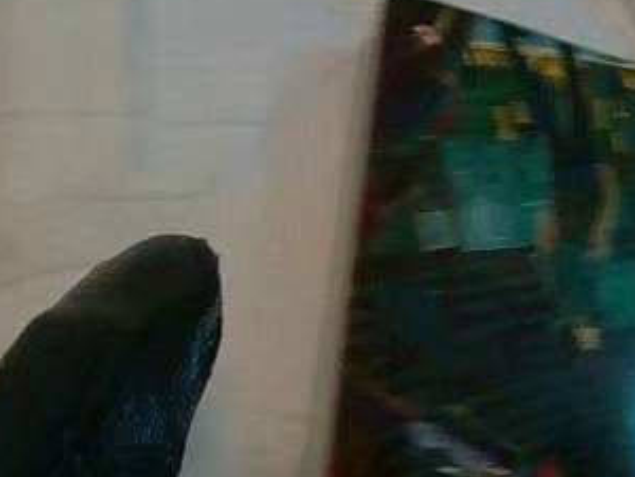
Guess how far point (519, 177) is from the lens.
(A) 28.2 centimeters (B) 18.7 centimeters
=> (B)
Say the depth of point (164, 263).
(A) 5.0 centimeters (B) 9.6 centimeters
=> (B)
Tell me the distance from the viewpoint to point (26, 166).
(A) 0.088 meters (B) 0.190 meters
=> (B)
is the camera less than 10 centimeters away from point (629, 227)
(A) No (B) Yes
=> (A)
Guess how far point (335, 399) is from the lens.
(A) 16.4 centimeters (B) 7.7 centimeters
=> (A)
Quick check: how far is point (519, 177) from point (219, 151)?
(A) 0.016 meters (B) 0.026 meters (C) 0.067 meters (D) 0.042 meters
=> (C)
